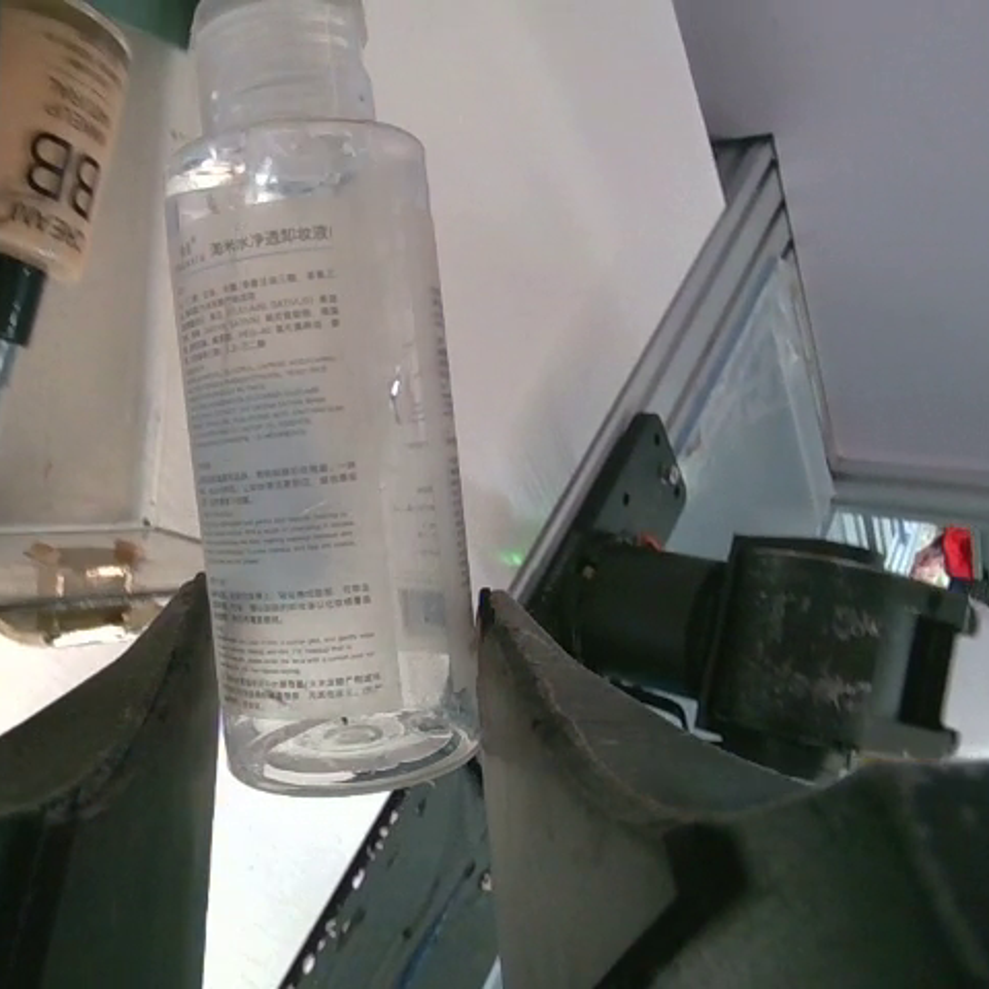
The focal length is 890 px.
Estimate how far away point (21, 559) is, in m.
0.204
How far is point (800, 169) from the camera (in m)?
0.539
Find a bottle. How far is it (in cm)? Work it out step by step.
Pixel: (297, 186)
Opposite edges: (187, 406), (447, 380)
Size in the image = √((447 − 187)² + (406 − 380)²) = 261 px
Real size ≈ 3.8 cm
Distance = focal length × real size / size in the image = 890 × 3.8 / 261 = 13.0 cm
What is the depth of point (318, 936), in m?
0.324
